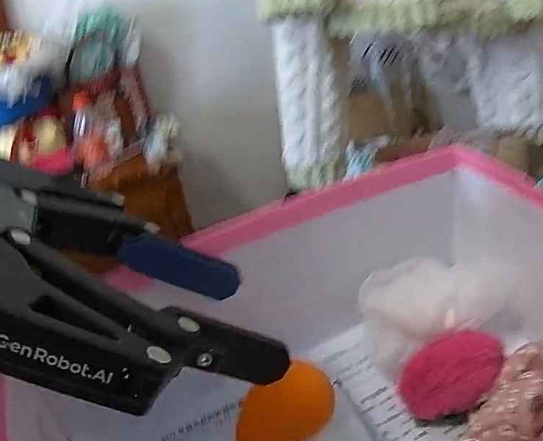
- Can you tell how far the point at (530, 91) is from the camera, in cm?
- The depth of the point at (530, 91) is 101.6 cm.
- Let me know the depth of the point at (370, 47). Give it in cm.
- Relative to the camera, the point at (370, 47) sits at a depth of 140.8 cm.
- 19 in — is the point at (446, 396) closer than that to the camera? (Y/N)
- Y
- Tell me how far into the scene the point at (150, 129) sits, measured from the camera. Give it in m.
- From the viewpoint of this photo, the point at (150, 129) is 1.252 m away.
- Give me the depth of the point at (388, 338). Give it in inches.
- The camera is separated from the point at (388, 338) by 11.8 in.
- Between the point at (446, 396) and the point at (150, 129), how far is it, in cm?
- distance from the point at (150, 129) to the point at (446, 396) is roughly 111.2 cm
